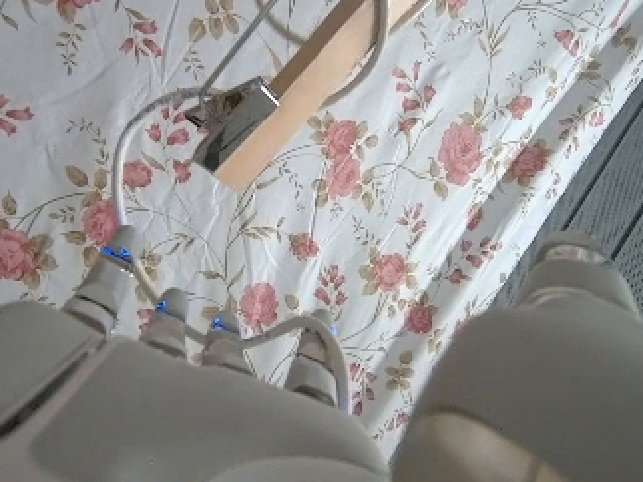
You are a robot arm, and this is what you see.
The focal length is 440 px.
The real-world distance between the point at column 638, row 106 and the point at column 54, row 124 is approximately 2066 mm.
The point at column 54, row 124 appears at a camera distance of 456 mm.
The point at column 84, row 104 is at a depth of 468 mm.
